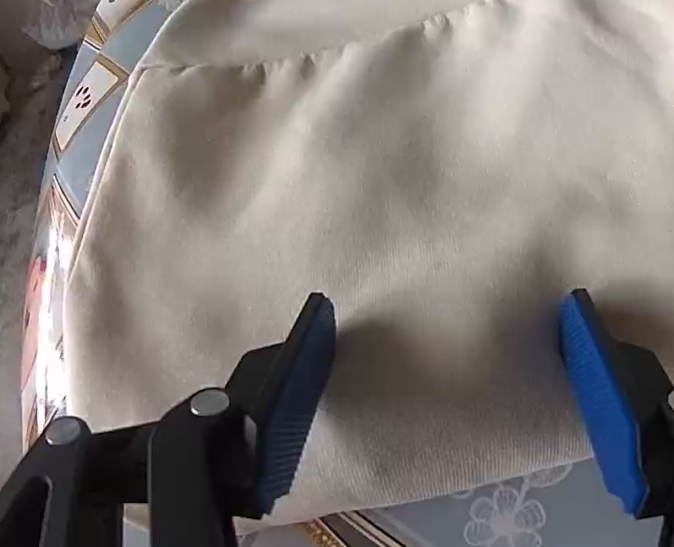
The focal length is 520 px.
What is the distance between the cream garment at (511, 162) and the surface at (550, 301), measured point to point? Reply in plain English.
The direct distance between the cream garment at (511, 162) and the surface at (550, 301) works out to 0.049 m.

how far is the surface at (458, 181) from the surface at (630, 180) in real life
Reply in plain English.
The distance of the surface at (630, 180) from the surface at (458, 181) is about 0.051 m.

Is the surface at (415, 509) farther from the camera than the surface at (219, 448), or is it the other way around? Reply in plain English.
Of the surface at (415, 509) and the surface at (219, 448), the camera is farther from the surface at (415, 509).

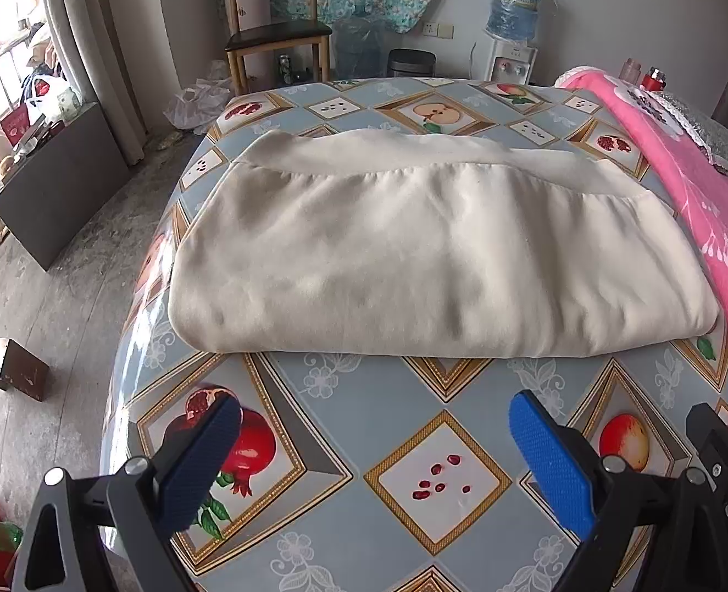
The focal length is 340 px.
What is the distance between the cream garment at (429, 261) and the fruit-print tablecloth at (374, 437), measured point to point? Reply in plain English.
The direct distance between the cream garment at (429, 261) and the fruit-print tablecloth at (374, 437) works out to 0.121 m.

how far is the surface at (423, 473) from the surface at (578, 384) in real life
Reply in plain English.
The distance of the surface at (578, 384) from the surface at (423, 473) is about 0.137 m.

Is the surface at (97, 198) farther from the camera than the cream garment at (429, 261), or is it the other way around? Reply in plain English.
Of the surface at (97, 198) and the cream garment at (429, 261), the camera is farther from the surface at (97, 198).

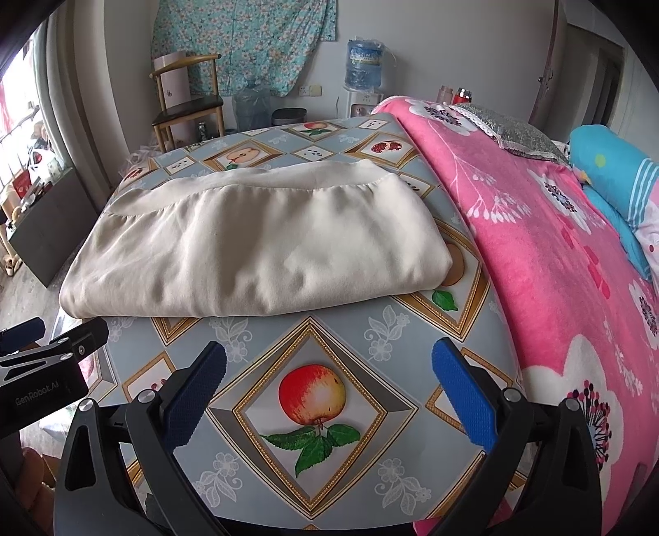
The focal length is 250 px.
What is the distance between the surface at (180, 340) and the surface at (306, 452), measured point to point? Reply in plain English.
The direct distance between the surface at (180, 340) and the surface at (306, 452) works out to 0.162 m.

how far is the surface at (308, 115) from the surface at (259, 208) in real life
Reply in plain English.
The distance of the surface at (259, 208) from the surface at (308, 115) is about 1.899 m.

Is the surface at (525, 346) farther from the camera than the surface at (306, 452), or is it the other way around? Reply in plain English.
Of the surface at (525, 346) and the surface at (306, 452), the camera is farther from the surface at (525, 346).

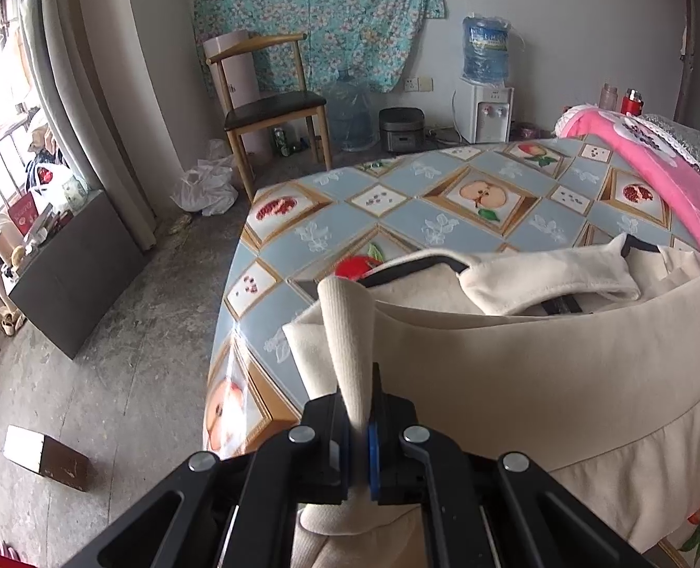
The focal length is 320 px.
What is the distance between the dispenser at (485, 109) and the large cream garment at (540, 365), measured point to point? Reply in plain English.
The direct distance between the dispenser at (485, 109) and the large cream garment at (540, 365) works out to 1.865 m.

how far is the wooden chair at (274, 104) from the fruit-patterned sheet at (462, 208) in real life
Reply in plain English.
The distance of the fruit-patterned sheet at (462, 208) from the wooden chair at (274, 104) is about 1.098 m.

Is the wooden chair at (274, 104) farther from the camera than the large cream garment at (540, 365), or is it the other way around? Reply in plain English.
Of the wooden chair at (274, 104) and the large cream garment at (540, 365), the camera is farther from the wooden chair.

